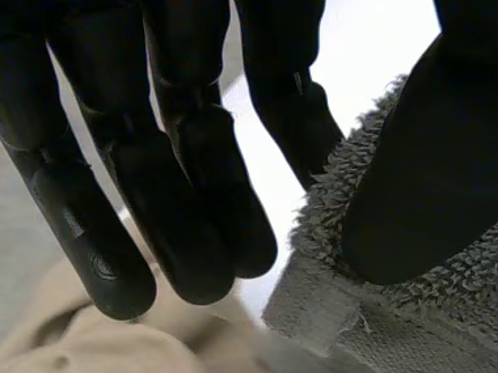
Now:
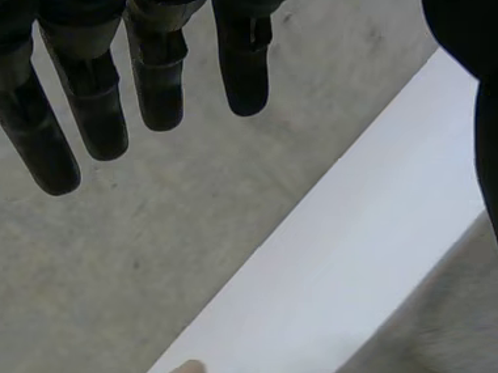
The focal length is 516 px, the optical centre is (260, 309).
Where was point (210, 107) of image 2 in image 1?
out of view
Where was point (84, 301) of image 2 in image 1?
[16, 169]
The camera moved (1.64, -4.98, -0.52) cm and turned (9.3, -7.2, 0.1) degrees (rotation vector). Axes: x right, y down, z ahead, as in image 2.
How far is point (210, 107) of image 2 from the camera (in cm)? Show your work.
Same point in image 1: out of view, so can't triangulate
Estimated depth ≈ 61.9 cm
